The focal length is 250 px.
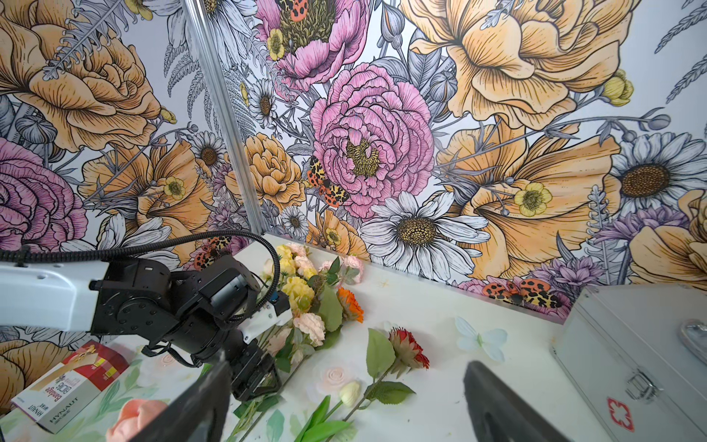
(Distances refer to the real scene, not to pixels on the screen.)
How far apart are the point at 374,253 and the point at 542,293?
42.8 centimetres

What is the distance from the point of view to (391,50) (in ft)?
1.65

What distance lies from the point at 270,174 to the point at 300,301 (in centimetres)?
46.8

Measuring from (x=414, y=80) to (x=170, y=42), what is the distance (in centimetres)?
63.5

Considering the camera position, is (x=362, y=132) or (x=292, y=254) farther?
(x=292, y=254)

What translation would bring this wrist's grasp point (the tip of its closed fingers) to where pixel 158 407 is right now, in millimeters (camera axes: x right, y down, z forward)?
(-121, 54, 62)

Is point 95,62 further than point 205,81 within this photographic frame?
No

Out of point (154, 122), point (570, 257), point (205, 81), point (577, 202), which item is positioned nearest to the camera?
point (577, 202)

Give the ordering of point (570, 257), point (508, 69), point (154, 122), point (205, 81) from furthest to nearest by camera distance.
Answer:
1. point (205, 81)
2. point (154, 122)
3. point (570, 257)
4. point (508, 69)

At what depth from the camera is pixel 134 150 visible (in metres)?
0.62

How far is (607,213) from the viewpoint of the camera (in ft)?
1.46

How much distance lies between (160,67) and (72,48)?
0.16 metres

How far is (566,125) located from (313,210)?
0.64m

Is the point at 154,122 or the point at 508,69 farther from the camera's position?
the point at 154,122

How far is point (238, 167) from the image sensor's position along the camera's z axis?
2.860 ft

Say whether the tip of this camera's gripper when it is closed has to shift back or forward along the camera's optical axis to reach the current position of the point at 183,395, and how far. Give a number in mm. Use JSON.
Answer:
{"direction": "back", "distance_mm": 23}

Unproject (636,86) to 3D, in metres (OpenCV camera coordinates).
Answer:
(0.426, -0.200, 0.365)

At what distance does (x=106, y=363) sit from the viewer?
1.615 feet

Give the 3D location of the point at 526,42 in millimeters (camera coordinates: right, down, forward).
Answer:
(292, -286, 401)

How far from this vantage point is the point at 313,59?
0.59 meters

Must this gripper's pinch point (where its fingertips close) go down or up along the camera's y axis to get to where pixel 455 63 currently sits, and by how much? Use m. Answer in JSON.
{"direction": "up", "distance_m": 0.342}

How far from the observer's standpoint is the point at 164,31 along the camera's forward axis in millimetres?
626

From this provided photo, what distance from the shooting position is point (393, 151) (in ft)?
1.96

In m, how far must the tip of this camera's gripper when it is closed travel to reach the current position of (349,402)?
0.40

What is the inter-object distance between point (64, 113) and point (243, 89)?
394mm

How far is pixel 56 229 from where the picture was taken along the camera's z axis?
526 mm

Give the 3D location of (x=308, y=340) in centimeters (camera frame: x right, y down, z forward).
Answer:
(-8.2, 21.7, 52.8)
